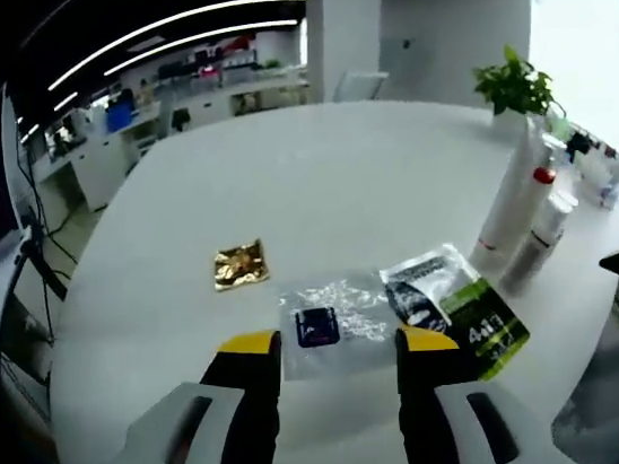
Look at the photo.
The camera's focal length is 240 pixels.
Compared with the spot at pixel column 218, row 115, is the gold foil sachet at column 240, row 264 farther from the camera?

No

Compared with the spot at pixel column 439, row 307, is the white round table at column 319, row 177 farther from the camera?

Yes

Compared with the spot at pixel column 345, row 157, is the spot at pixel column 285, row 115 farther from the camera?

Yes

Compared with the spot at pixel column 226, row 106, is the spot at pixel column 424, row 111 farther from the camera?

No

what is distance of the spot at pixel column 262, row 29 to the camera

365.8 cm

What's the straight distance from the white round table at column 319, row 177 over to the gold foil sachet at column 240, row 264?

22.2 cm

